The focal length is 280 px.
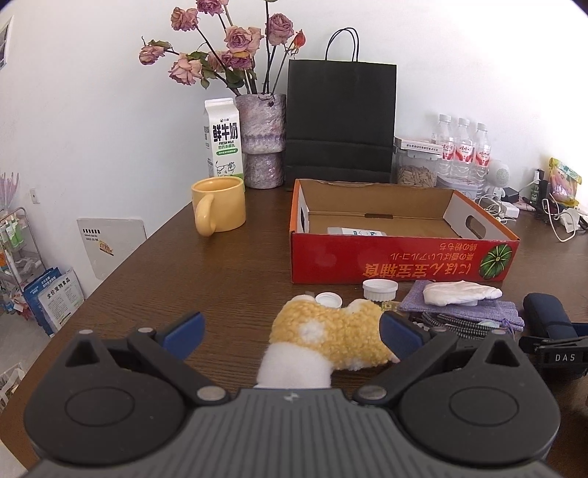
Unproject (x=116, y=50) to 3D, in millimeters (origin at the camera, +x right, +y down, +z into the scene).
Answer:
(-600, -667, 609)

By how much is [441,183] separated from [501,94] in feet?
1.266

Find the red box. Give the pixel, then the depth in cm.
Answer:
[404, 261], 31.2 cm

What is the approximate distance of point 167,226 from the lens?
49.2cm

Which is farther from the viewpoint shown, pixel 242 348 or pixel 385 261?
pixel 385 261

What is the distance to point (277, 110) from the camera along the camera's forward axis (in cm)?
58.9

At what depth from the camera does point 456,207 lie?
474 mm

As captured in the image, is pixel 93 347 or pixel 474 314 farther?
pixel 474 314

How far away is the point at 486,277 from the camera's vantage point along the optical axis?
321 millimetres

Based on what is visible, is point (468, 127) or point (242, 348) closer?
point (242, 348)

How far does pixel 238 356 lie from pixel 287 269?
154mm

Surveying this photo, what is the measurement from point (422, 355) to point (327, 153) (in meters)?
0.601

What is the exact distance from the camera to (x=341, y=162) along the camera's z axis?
0.623 metres

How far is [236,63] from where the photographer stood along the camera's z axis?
1.548ft

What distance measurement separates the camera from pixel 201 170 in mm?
791

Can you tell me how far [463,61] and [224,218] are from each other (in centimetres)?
76.2

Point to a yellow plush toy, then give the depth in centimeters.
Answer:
(331, 336), 19.5 centimeters

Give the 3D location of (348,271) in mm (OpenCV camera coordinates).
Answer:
(67, 31, 323)

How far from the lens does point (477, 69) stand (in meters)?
0.525
